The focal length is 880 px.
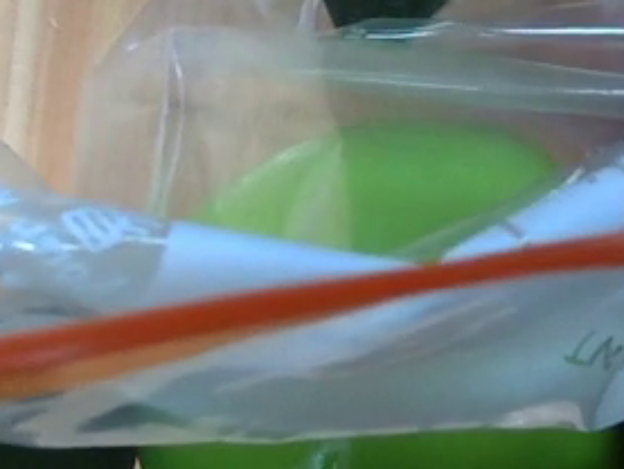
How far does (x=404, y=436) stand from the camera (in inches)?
4.17

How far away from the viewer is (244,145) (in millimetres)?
166

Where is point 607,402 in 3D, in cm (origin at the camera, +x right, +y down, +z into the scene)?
(3.4, 1.9, 9.9)

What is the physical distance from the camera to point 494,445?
107 millimetres

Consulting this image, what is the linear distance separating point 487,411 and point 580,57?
97 mm

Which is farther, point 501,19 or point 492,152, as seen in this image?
point 501,19

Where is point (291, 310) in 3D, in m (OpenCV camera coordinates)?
(-0.002, 0.007, 0.088)

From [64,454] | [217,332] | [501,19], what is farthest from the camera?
[501,19]

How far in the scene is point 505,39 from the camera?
166mm

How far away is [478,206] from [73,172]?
87 mm

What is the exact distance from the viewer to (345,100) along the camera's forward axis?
16.0 cm

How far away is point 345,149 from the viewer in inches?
4.59

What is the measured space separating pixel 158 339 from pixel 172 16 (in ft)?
0.295

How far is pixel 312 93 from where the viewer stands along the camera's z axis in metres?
0.161

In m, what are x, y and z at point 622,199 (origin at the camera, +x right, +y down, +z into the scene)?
(0.037, -0.004, 0.100)

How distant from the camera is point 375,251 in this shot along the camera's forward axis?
10.9 centimetres

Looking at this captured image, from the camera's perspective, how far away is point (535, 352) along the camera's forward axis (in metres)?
0.094

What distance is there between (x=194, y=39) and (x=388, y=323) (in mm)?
91

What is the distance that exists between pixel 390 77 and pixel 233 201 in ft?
0.176

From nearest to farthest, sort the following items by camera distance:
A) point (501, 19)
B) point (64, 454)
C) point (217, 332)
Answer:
point (217, 332) → point (64, 454) → point (501, 19)

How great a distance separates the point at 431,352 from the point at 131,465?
6.4 cm
